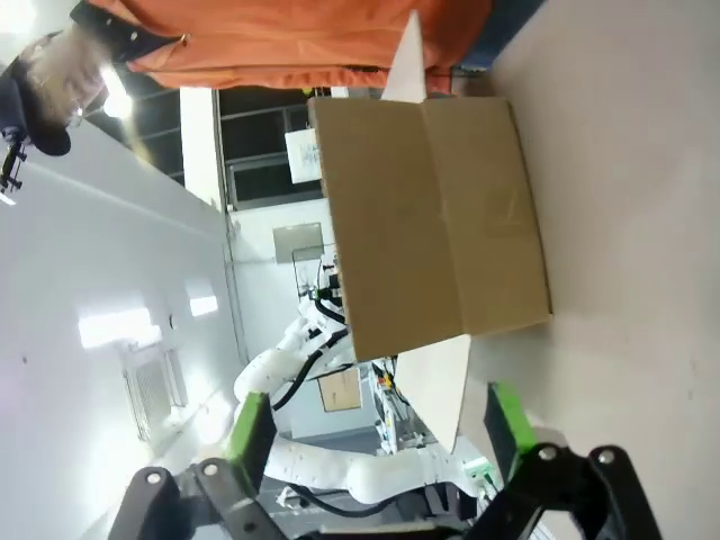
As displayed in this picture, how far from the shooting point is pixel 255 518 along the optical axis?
0.082m

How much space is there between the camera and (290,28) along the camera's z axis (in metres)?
0.465

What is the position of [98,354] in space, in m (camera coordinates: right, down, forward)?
(-1.649, 0.479, 2.167)

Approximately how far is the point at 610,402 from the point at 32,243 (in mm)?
2415

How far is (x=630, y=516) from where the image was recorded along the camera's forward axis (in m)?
0.064

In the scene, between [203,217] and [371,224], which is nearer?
[371,224]

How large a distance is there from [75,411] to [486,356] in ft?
7.377

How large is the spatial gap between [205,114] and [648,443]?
5.747 meters

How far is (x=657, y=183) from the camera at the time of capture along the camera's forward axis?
22.8 cm

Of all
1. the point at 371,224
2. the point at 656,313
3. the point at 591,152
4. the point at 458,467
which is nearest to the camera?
the point at 656,313

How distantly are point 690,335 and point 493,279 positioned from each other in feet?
0.678

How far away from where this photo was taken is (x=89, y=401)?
6.424 feet

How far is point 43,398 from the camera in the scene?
5.140ft

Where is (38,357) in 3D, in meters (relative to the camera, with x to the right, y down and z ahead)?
(-1.657, 0.404, 1.606)

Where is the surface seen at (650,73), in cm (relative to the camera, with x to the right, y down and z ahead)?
(19.9, -14.1, 20.3)

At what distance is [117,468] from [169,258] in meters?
1.998

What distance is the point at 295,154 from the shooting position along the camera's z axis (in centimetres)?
424.6

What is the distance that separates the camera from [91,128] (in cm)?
225.5

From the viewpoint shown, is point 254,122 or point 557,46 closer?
point 557,46

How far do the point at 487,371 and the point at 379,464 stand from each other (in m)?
0.470

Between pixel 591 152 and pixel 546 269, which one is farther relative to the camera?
pixel 546 269

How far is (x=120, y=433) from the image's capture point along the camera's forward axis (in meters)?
2.197

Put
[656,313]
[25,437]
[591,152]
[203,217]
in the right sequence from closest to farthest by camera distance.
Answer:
[656,313], [591,152], [25,437], [203,217]
